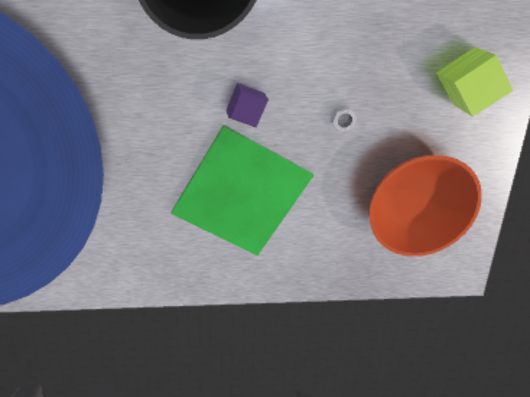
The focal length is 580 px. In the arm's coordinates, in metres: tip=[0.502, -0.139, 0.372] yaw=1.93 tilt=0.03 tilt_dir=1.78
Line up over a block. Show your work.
Block: at (247, 106)
Going straight down, the gripper lands at: (164, 39)
Gap right in the picture ≈ 0.059 m
Gap up in the picture ≈ -0.039 m
Picture right, in the arm's axes = (cos(yaw), sin(yaw)) = (cos(1.93), sin(1.93)) = (-0.352, 0.936)
Picture up, in the arm's axes = (-sin(yaw), cos(yaw)) = (-0.936, -0.352)
Move = gap right × picture right + gap up × picture up = 0.059 × (-0.352, 0.936) + (-0.039) × (-0.936, -0.352) = (0.016, 0.069) m
New position = tip + move = (0.502, -0.139) + (0.016, 0.069) = (0.518, -0.070) m
Length of the move = √(0.016² + 0.069²) = 0.071 m
Lined up before the move (within 0.02 m)? 0.071 ≥ 0.02, so no
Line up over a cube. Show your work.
Cube: at (475, 81)
Going straight down, the gripper lands at: (164, 39)
Gap right in the picture ≈ 0.213 m
Gap up in the picture ≈ -0.016 m
Picture right, in the arm's axes = (cos(yaw), sin(yaw)) = (cos(1.93), sin(1.93)) = (-0.352, 0.936)
Picture up, in the arm's axes = (-sin(yaw), cos(yaw)) = (-0.936, -0.352)
Move = gap right × picture right + gap up × picture up = 0.213 × (-0.352, 0.936) + (-0.016) × (-0.936, -0.352) = (-0.060, 0.205) m
New position = tip + move = (0.502, -0.139) + (-0.060, 0.205) = (0.442, 0.066) m
Length of the move = √((-0.060)² + 0.205²) = 0.214 m
Lined up before the move (within 0.02 m)? 0.214 ≥ 0.02, so no
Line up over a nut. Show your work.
Nut: at (340, 113)
Going straight down, the gripper lands at: (164, 39)
Gap right in the picture ≈ 0.130 m
Gap up in the picture ≈ -0.047 m
Picture right, in the arm's axes = (cos(yaw), sin(yaw)) = (cos(1.93), sin(1.93)) = (-0.352, 0.936)
Picture up, in the arm's axes = (-sin(yaw), cos(yaw)) = (-0.936, -0.352)
Move = gap right × picture right + gap up × picture up = 0.130 × (-0.352, 0.936) + (-0.047) × (-0.936, -0.352) = (-0.002, 0.138) m
New position = tip + move = (0.502, -0.139) + (-0.002, 0.138) = (0.500, -0.001) m
Length of the move = √((-0.002)² + 0.138²) = 0.138 m
Lined up before the move (within 0.02 m)? 0.138 ≥ 0.02, so no
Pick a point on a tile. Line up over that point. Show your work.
Tile: at (241, 191)
Going straight down, the gripper lands at: (164, 39)
Gap right in the picture ≈ 0.064 m
Gap up in the picture ≈ -0.113 m
Picture right, in the arm's axes = (cos(yaw), sin(yaw)) = (cos(1.93), sin(1.93)) = (-0.352, 0.936)
Picture up, in the arm's axes = (-sin(yaw), cos(yaw)) = (-0.936, -0.352)
Move = gap right × picture right + gap up × picture up = 0.064 × (-0.352, 0.936) + (-0.113) × (-0.936, -0.352) = (0.083, 0.100) m
New position = tip + move = (0.502, -0.139) + (0.083, 0.100) = (0.585, -0.039) m
Length of the move = √(0.083² + 0.100²) = 0.130 m
Lined up before the move (within 0.02 m)? 0.130 ≥ 0.02, so no
